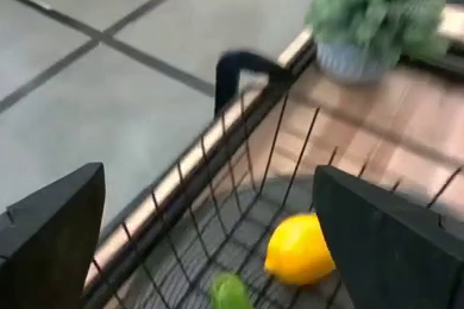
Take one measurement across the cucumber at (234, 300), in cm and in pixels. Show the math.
Real size ≈ 2.8 cm
Endpoints: (212, 300), (249, 300)
Apparent size = 249 - 212 = 37 px
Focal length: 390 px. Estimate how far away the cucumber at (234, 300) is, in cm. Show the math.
Distance = focal length × real size / apparent size = 390 × 2.8 / 37 = 29.5 cm
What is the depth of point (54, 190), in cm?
8.6
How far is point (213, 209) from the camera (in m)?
0.383
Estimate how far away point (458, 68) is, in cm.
48.7
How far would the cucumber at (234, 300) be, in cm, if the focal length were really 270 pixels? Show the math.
Distance = focal length × real size / apparent size = 270 × 2.8 / 37 = 20.4 cm
